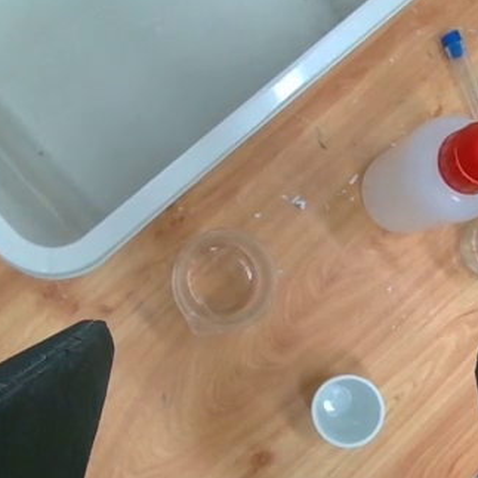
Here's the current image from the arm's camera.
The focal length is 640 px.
1. Looking at the picture, would you say the bottle at x=432, y=184 is left or right of the tiny white cup at x=349, y=409?
A: right
B: left
A
2. Which vertical direction in the frame gets the tiny white cup at x=349, y=409 over to the bottle at x=432, y=184?
A: up
B: down
A
3. Is the measured width of the tiny white cup at x=349, y=409 below 0.1 meters?
A: No
B: Yes
B
